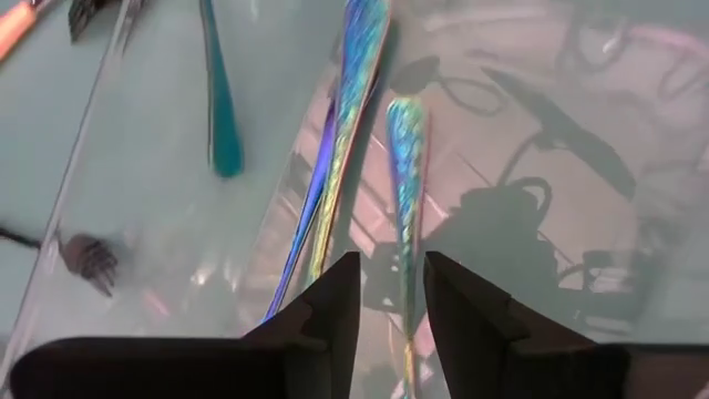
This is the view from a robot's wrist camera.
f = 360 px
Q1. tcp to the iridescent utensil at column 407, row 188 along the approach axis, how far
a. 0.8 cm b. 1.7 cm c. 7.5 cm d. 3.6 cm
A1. d

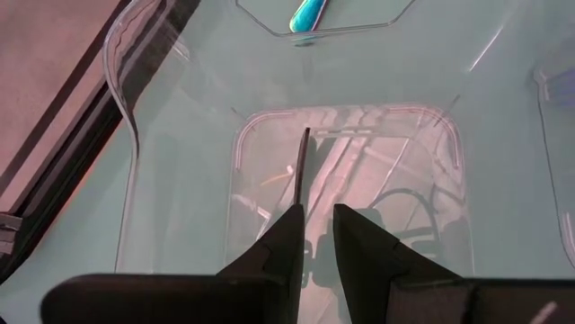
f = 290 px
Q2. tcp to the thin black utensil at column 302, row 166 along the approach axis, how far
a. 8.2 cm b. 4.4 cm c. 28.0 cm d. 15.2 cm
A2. a

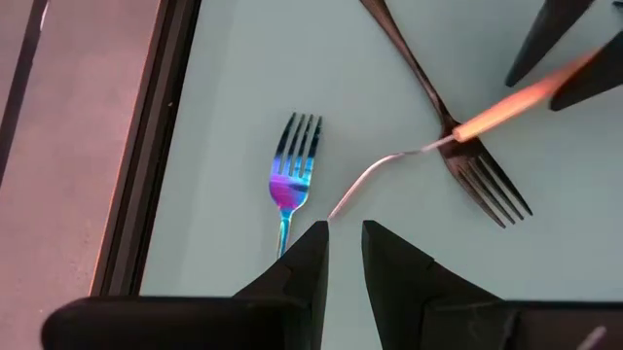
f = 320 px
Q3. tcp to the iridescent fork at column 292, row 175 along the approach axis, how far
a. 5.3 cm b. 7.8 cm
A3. b

